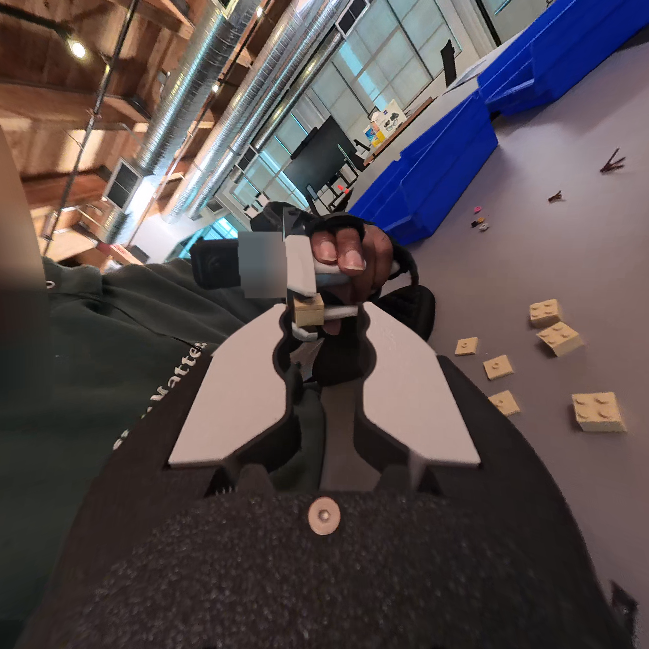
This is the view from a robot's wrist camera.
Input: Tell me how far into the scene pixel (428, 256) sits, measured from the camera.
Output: Estimated at 0.413 m.
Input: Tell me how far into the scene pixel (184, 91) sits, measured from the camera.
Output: Estimated at 3.078 m.
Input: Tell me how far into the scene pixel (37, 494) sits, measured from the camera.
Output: Estimated at 0.172 m.
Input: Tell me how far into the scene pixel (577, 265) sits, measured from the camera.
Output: Estimated at 0.213 m.
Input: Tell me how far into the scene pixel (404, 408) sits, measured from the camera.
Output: Estimated at 0.075 m.
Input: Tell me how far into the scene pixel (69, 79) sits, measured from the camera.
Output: Estimated at 2.788 m.
